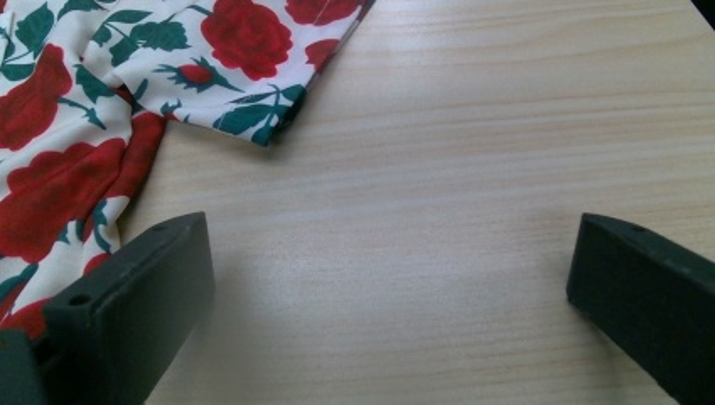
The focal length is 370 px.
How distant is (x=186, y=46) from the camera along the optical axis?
12.1cm

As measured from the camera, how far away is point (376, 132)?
4.70 inches

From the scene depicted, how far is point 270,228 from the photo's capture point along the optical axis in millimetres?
104

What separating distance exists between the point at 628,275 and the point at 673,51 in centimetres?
11.9

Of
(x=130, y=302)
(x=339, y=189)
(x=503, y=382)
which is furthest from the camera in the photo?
(x=339, y=189)

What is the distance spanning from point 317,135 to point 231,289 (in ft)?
0.18

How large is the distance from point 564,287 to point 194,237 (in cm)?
9.2

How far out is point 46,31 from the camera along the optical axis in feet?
0.43

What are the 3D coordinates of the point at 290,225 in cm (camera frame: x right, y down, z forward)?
(-1.9, 0.7, 10.4)

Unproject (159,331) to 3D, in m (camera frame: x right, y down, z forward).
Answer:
(-0.036, 0.023, 0.066)

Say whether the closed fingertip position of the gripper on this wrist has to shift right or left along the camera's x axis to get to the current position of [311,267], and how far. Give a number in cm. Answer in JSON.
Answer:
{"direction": "left", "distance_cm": 2.1}

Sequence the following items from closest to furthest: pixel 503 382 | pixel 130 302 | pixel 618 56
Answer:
pixel 130 302 < pixel 503 382 < pixel 618 56

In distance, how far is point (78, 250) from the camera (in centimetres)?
9.5

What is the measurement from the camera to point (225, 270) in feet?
0.32

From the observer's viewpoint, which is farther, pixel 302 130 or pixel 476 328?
pixel 302 130

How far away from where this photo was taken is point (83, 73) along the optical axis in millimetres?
114

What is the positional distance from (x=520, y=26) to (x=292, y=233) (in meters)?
0.12

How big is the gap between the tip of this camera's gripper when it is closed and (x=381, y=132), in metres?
0.03

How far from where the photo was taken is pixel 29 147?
0.10 meters

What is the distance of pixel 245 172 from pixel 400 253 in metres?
0.05

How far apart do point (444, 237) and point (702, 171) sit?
0.09m

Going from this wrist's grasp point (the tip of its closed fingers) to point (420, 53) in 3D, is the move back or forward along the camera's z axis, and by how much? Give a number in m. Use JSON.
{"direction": "forward", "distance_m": 0.024}

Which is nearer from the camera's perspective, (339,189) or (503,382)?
(503,382)

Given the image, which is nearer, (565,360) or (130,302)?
(130,302)

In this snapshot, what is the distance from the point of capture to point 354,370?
3.42 inches

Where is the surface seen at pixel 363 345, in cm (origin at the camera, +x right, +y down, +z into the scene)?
(0.2, 3.5, 8.9)

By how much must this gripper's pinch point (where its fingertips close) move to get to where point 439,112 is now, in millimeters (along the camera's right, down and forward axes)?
(19, -37, 11)
